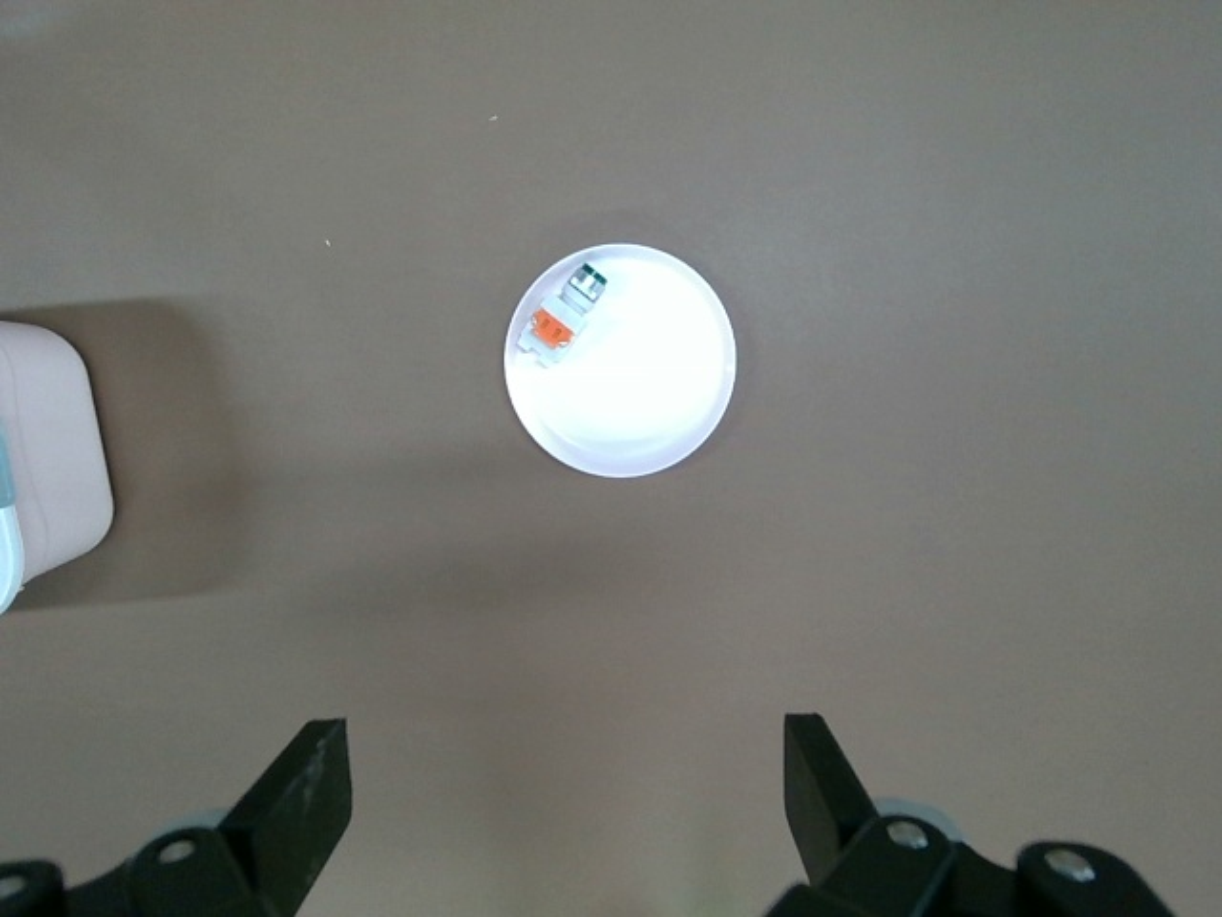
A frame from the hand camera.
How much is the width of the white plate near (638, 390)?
Roughly 0.182 metres.
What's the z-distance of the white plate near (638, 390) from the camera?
Roughly 0.600 metres.
